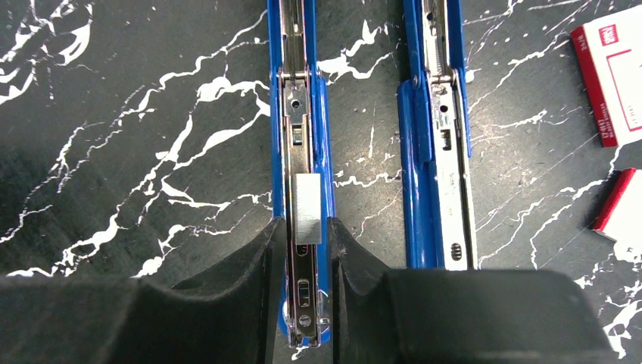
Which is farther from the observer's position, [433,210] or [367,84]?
[367,84]

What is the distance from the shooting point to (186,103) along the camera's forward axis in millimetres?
193

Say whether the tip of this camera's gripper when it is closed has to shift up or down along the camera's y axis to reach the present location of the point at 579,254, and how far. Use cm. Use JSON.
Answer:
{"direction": "down", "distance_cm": 2.2}

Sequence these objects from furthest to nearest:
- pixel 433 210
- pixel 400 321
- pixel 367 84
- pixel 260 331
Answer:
pixel 367 84 → pixel 433 210 → pixel 260 331 → pixel 400 321

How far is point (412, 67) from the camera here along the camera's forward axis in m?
0.170

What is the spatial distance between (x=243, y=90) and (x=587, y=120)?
7.80 inches

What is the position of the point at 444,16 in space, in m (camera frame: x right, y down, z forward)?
(0.062, -0.085, 0.165)

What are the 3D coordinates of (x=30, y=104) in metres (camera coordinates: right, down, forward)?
(-0.177, -0.049, 0.197)

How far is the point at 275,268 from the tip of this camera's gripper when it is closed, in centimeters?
3.1

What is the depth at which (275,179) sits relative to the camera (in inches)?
7.02

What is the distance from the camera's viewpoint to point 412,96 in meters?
0.176

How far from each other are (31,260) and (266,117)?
0.168m

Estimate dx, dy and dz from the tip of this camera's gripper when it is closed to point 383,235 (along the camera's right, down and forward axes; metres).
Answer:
(0.043, 0.011, 0.040)

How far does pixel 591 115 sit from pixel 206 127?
0.222 metres

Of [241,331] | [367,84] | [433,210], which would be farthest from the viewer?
[367,84]

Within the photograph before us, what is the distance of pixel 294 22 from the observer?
168 millimetres

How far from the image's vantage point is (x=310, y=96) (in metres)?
0.165

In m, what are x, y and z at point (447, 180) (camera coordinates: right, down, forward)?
(0.062, -0.003, 0.161)

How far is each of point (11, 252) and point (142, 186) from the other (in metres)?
0.092

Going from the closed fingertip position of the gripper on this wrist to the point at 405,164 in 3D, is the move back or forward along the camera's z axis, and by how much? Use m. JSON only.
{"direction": "forward", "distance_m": 0.033}

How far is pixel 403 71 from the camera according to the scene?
18.8cm

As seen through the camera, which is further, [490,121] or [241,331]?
[490,121]

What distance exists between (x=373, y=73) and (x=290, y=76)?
2.07 inches

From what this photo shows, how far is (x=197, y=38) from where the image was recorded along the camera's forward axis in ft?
0.632

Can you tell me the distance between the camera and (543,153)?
7.31 inches

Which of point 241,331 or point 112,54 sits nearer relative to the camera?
point 241,331

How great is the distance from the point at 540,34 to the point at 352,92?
4.40 inches
